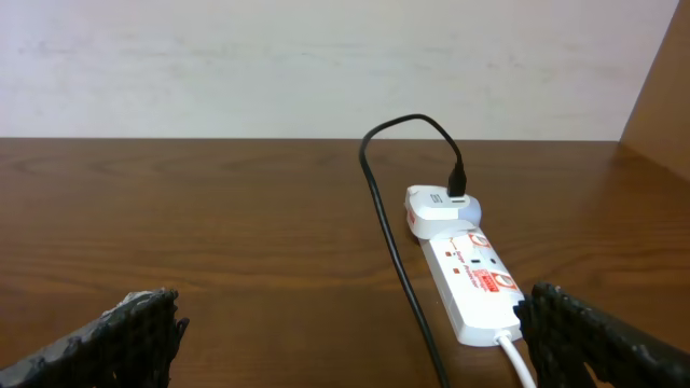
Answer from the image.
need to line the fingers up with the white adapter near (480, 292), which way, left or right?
Right.
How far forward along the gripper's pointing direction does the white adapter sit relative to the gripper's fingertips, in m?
Roughly 0.158 meters.
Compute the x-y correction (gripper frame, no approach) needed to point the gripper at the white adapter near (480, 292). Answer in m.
0.114 meters right, then 0.124 meters down.
